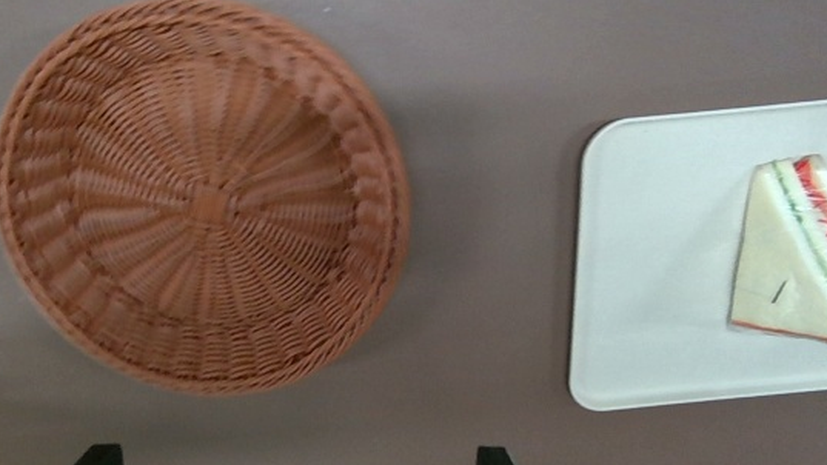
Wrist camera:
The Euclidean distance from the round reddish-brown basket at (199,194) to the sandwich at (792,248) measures 48.6 cm.
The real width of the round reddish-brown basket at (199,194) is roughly 28.8 cm.
